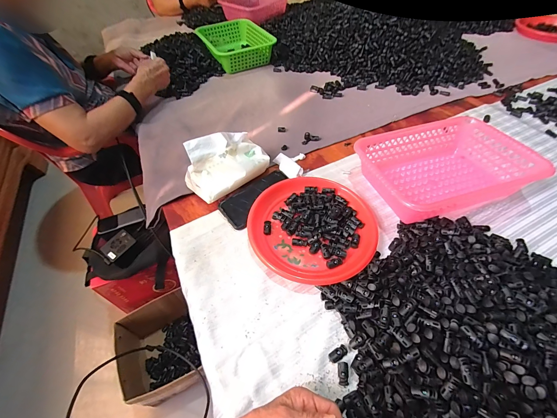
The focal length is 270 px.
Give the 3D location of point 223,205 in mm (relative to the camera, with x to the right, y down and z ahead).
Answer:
(-110, -6, 535)

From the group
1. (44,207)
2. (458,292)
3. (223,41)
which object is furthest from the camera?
(44,207)

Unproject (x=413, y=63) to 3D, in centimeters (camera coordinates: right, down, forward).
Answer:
(41.6, -44.9, 82.5)

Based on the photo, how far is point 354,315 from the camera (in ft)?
1.266

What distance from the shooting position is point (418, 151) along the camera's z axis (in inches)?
23.77

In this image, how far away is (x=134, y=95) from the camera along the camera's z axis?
70.2 centimetres

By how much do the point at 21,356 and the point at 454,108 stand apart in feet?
4.677

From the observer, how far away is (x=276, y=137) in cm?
67.3

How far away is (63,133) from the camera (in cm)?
61.8

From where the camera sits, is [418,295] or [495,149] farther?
[495,149]

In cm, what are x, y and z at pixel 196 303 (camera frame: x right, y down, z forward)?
(-13.2, 15.1, 42.9)

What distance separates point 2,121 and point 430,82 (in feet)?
3.704

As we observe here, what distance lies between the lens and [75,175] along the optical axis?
79.1 centimetres

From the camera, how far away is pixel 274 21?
3.660ft

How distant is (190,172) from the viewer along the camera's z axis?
52.1cm

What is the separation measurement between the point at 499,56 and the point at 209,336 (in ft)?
4.138

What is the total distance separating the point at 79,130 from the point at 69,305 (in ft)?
2.028

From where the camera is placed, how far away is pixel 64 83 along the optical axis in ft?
2.201

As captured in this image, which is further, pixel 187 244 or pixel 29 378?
pixel 29 378

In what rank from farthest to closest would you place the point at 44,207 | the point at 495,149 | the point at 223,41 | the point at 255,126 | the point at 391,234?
the point at 44,207 → the point at 223,41 → the point at 255,126 → the point at 495,149 → the point at 391,234

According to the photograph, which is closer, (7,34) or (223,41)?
(7,34)

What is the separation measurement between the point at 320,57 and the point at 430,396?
0.937 metres

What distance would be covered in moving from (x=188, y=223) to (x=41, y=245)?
85.2 centimetres
